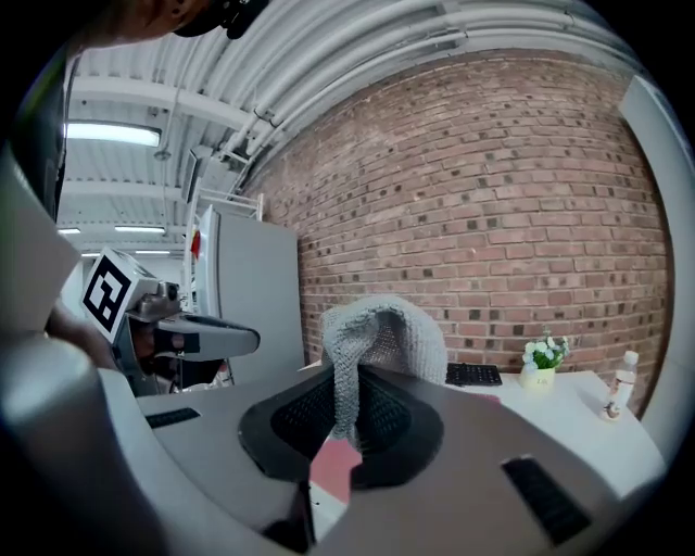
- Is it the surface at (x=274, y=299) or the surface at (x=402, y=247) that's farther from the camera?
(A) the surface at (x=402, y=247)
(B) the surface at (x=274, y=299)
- (B) the surface at (x=274, y=299)
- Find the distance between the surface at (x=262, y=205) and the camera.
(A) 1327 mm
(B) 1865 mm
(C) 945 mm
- (A) 1327 mm
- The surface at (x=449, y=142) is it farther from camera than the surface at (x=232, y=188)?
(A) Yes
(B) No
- (B) No
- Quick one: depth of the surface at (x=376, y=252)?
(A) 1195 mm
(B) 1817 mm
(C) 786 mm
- (C) 786 mm
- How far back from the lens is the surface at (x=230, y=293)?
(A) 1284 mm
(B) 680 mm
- (B) 680 mm
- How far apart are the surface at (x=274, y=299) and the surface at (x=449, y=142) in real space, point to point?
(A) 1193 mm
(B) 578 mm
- (A) 1193 mm
